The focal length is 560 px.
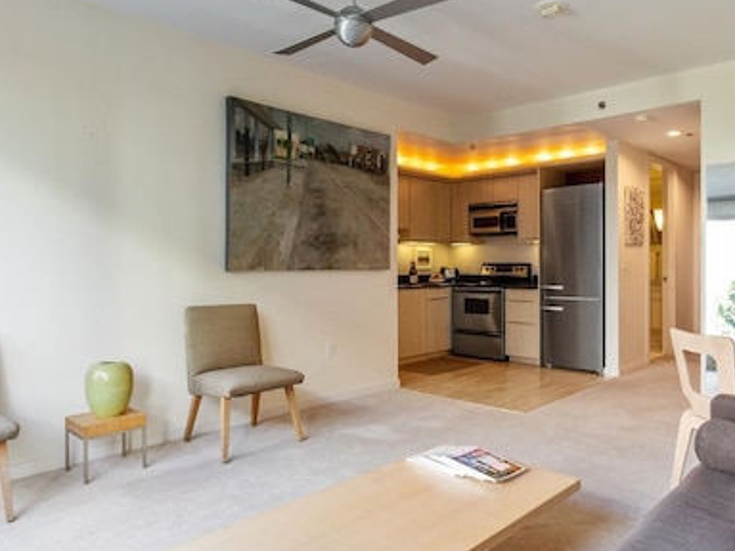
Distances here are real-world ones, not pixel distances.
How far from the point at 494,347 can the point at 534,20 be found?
4.00 m

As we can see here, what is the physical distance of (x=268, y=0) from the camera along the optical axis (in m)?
3.32

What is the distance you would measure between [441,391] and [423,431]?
1.28 meters

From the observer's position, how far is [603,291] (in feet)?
17.9

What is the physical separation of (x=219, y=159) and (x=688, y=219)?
589cm

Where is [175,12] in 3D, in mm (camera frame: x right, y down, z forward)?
(-1100, -1555, 3611)

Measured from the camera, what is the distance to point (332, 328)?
4.69 metres

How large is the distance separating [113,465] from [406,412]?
6.18 feet

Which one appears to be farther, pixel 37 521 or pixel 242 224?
pixel 242 224

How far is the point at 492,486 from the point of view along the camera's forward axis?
184cm

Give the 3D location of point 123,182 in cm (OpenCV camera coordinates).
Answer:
(-142, -55, 369)

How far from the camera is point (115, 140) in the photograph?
3.67 m

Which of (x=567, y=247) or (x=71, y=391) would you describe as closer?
(x=71, y=391)

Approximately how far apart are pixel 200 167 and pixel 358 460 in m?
2.19

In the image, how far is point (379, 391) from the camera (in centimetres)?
495

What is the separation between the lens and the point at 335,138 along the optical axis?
182 inches

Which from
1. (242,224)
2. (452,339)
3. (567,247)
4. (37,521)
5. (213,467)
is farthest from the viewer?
(452,339)

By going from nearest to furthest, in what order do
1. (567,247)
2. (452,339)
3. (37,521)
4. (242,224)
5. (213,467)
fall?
(37,521), (213,467), (242,224), (567,247), (452,339)

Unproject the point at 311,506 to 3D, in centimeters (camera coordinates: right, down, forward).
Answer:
(-16, 72, 179)

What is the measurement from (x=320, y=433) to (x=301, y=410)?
654 mm

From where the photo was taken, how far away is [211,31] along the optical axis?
3873 mm

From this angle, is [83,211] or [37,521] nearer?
[37,521]

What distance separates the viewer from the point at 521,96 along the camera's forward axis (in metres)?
4.90
